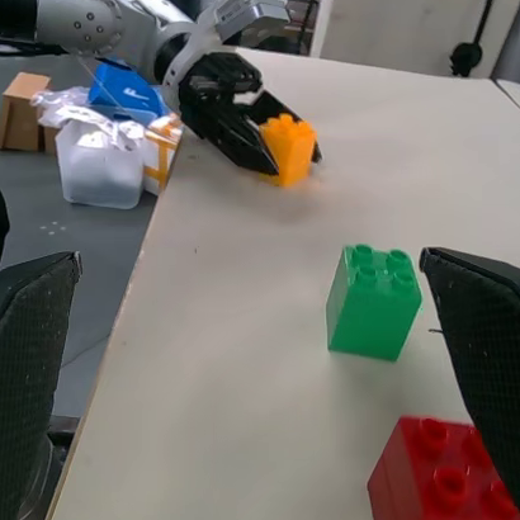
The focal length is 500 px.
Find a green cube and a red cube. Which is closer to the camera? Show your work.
Green cube: at (376, 302), depth: about 21.0 cm
Red cube: at (440, 481), depth: about 13.4 cm
Comparison: 13.4 < 21.0
Answer: red cube
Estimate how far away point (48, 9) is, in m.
0.347
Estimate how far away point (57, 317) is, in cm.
9.0
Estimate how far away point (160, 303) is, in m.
0.240
